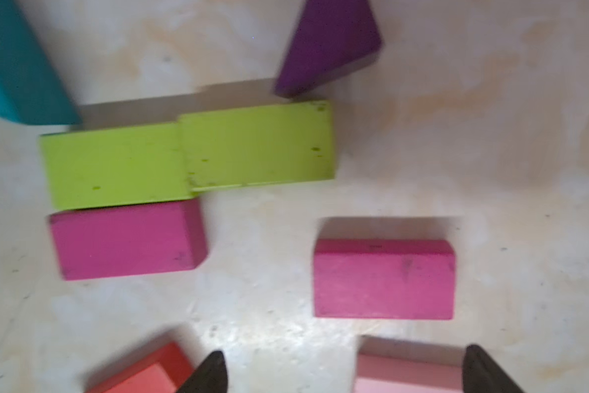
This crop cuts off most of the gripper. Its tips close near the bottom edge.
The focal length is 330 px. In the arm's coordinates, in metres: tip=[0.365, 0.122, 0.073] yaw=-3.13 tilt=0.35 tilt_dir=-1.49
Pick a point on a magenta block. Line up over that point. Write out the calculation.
Magenta block: at (375, 279)
Where the gripper would land: (343, 299)
Gap right in the image ≈ 0.013 m
Gap up in the image ≈ 0.009 m
Image right, in the arm's axes = (cos(yaw), sin(yaw)) = (cos(-3.13), sin(-3.13)) = (-1.000, -0.012)
Image up, in the arm's axes = (-sin(yaw), cos(yaw)) = (0.012, -1.000)
Move = gap right × image right + gap up × image up = 0.013 × (-1.000, -0.012) + 0.009 × (0.012, -1.000) = (-0.013, -0.009) m
New position = tip + move = (0.365, 0.122) + (-0.013, -0.009) = (0.352, 0.113) m
Distance to move = √((-0.013)² + (-0.009)²) = 0.016 m
Lined up to begin with (within 0.02 m)? 0.016 < 0.02, so yes
